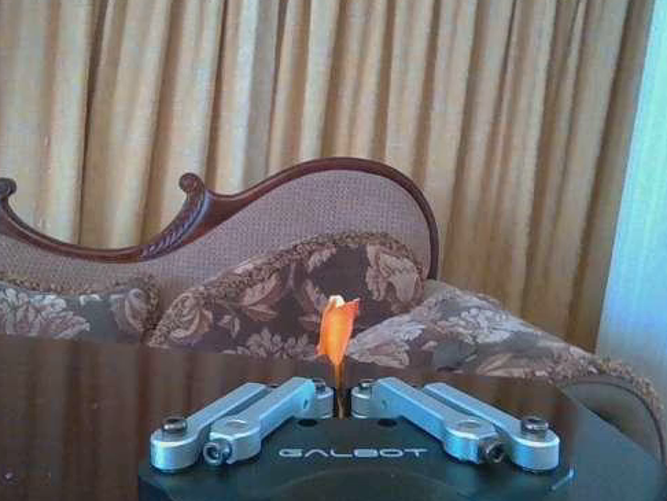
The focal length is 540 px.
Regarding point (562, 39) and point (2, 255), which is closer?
point (2, 255)

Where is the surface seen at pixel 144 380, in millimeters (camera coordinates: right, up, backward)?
(-155, -107, -434)

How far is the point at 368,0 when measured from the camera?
86.34 inches

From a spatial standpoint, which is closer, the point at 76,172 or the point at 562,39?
the point at 76,172

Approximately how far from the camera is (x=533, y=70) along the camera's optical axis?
7.605 ft

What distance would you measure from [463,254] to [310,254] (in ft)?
3.685

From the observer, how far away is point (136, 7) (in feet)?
6.721

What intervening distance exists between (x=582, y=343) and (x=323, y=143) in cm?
149.0

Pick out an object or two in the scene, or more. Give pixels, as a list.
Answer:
- orange scrap [339,328]

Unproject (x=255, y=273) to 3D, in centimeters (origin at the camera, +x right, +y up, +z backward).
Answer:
(-21.0, -6.2, -144.8)

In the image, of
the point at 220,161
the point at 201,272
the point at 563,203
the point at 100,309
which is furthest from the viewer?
the point at 563,203

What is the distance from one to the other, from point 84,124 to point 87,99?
9.6 cm

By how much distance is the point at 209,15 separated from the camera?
2.069 meters

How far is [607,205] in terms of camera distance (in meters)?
2.452

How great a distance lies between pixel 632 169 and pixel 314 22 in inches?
52.02

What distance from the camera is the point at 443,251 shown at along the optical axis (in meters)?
2.348

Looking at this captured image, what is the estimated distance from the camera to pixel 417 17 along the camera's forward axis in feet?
7.310

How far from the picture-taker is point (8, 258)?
1.517 m
